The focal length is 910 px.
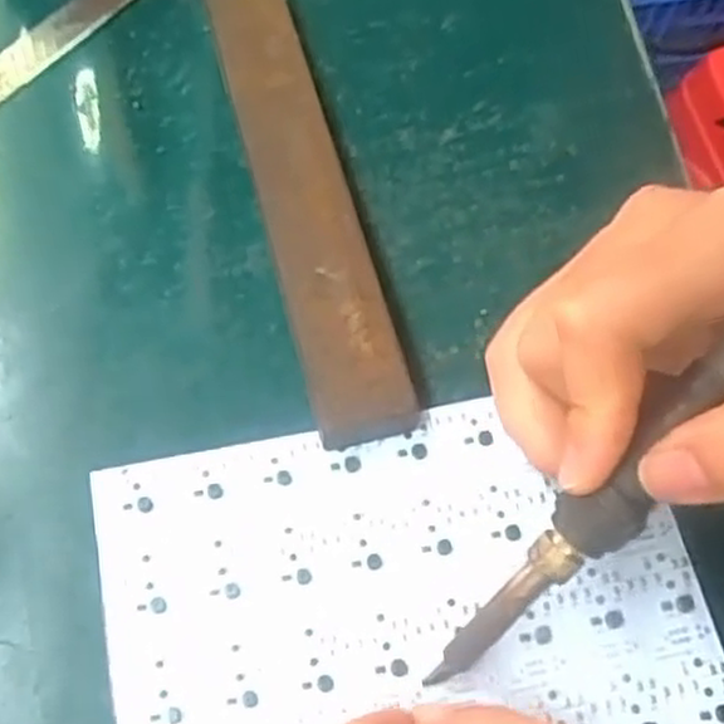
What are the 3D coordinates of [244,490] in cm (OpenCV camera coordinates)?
(-3.5, 3.9, 27.2)

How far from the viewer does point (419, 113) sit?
1.137 ft

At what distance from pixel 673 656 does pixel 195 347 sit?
17.3 cm

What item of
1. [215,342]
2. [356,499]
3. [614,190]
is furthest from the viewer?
[614,190]

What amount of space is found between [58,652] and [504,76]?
0.261 metres

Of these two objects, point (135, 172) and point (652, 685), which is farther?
point (135, 172)

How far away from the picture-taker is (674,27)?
2.884 ft

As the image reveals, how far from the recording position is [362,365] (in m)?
0.274

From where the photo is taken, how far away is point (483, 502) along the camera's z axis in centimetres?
27.5

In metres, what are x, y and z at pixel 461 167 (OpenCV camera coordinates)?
(0.036, -0.071, 0.339)

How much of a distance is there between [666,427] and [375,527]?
92 millimetres

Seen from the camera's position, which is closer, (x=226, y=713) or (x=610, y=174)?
(x=226, y=713)

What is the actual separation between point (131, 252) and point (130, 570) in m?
0.114

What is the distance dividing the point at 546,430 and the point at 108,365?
146 mm

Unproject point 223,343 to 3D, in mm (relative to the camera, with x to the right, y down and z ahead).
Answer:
(-47, -6, 303)

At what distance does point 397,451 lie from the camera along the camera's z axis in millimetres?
280

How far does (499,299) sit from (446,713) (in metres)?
0.144

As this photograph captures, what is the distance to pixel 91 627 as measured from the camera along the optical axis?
0.265m

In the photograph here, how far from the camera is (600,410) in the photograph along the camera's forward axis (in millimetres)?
212

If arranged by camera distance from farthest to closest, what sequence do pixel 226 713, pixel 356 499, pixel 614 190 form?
pixel 614 190
pixel 356 499
pixel 226 713

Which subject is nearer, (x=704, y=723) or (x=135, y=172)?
(x=704, y=723)

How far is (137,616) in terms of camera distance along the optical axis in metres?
0.255

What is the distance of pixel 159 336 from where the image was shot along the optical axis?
0.995 feet
